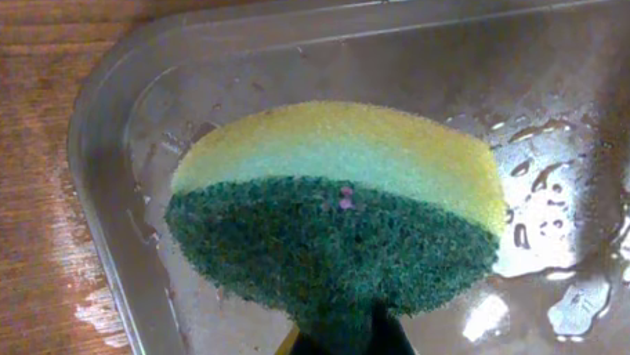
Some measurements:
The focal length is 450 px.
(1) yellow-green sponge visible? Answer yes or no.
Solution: Yes.
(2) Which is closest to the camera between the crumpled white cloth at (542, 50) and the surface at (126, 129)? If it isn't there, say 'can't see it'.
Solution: can't see it
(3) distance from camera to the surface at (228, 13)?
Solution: It's about 15 cm away.
